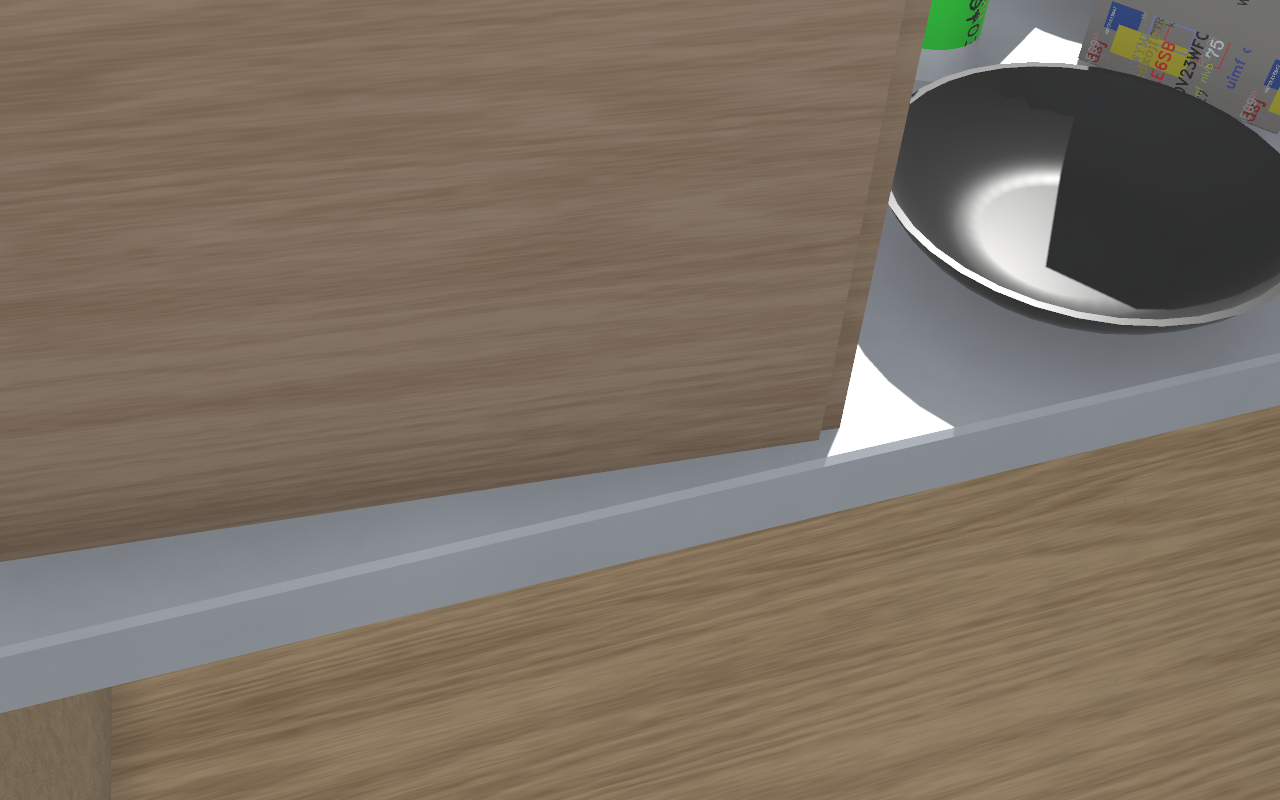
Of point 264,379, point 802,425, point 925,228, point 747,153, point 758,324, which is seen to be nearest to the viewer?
point 747,153

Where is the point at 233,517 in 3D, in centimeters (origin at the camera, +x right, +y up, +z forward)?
(-11.6, -3.3, 32.9)

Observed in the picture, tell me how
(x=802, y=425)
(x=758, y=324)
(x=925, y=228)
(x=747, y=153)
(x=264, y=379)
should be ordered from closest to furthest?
1. (x=747, y=153)
2. (x=264, y=379)
3. (x=758, y=324)
4. (x=802, y=425)
5. (x=925, y=228)

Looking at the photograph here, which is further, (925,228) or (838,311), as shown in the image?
(925,228)

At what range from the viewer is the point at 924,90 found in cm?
43.3

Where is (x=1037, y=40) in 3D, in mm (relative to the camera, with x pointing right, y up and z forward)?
(177, 160, 517)

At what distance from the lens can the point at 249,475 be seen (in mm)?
318

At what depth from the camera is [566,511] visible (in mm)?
338

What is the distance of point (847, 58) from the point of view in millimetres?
257

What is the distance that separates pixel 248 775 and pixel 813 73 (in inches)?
37.32

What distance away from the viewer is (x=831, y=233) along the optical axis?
0.968ft

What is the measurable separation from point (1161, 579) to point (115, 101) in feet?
3.820

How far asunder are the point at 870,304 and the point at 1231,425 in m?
1.096

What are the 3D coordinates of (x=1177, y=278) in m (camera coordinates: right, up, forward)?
(0.188, 0.042, 0.404)

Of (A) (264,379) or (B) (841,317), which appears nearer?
(A) (264,379)

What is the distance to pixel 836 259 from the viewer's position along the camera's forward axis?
0.302 meters

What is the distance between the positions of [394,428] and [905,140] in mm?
222

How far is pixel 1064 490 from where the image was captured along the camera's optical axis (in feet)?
4.107

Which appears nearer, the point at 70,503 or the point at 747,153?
the point at 747,153

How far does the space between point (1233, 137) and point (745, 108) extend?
0.823 ft

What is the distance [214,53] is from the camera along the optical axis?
0.227 metres

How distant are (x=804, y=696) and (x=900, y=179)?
76.1cm

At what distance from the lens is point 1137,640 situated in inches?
44.43
